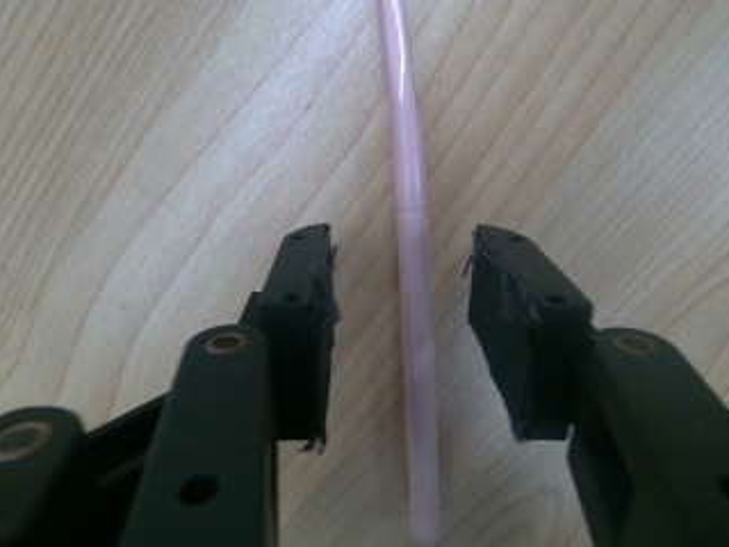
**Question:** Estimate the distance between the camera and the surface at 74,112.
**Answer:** 11.8 centimetres

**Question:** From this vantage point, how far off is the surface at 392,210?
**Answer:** 12.3 centimetres

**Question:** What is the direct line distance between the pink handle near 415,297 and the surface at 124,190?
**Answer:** 7.7 centimetres

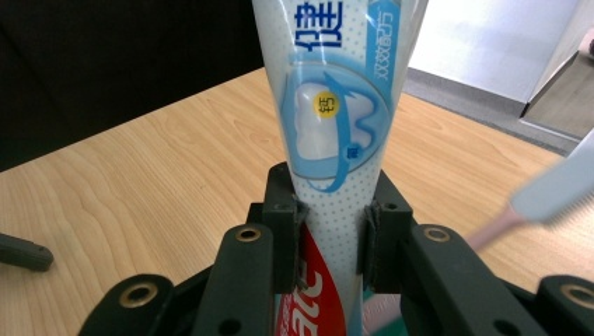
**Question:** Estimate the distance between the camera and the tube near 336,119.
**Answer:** 7.2 centimetres

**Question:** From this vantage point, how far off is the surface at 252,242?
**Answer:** 6.8 centimetres

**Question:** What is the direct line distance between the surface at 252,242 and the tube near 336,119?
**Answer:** 3.4 centimetres

